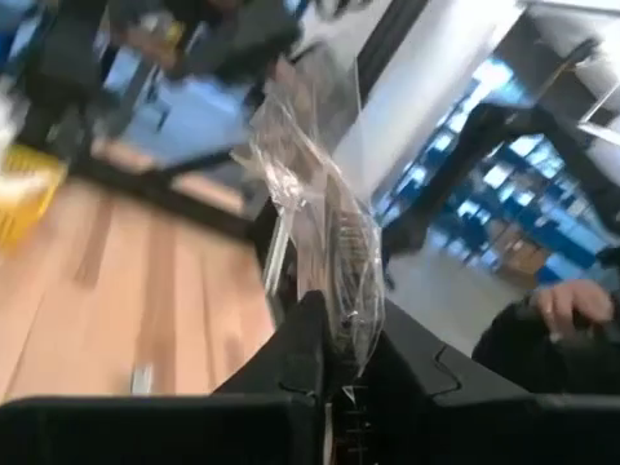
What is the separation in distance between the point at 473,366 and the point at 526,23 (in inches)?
204.36

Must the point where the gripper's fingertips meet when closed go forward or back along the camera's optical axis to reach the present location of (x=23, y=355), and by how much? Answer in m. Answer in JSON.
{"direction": "forward", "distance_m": 0.228}

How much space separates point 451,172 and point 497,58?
439.0cm

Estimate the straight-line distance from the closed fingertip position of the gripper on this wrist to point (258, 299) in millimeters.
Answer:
508

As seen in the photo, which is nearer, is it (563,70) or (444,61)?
(444,61)

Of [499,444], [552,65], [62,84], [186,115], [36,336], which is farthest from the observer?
[552,65]

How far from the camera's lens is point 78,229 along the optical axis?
0.503 metres

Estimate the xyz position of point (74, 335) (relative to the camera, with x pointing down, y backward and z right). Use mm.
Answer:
(94, -380, -216)

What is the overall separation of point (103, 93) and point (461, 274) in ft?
14.440

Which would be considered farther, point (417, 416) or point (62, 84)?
point (62, 84)

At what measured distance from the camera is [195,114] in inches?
153.97

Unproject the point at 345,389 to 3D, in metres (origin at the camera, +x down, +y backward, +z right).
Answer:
(0.031, -0.083, 0.007)

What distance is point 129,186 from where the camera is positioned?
62.0 cm

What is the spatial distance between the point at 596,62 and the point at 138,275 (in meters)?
5.268

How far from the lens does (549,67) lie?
444.3 centimetres

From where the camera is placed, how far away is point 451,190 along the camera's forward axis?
70.9 cm

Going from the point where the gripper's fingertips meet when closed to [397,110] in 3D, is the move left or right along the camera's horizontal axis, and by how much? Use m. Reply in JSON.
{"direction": "right", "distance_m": 0.860}

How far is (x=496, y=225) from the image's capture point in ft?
14.189

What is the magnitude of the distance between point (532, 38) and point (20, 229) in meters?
5.108

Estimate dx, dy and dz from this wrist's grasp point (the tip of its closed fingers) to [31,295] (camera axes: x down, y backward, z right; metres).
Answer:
(0.039, -0.279, -0.272)

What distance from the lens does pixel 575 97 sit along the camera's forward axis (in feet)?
14.848

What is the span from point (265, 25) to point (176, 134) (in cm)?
355.4

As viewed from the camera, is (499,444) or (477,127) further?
(477,127)

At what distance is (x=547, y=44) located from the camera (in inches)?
171.35

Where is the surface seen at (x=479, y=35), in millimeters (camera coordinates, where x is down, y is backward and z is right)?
(-1886, -3997, 1627)

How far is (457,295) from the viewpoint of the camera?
4023mm

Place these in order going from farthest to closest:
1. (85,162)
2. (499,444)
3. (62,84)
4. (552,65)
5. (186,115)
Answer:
1. (552,65)
2. (186,115)
3. (85,162)
4. (62,84)
5. (499,444)
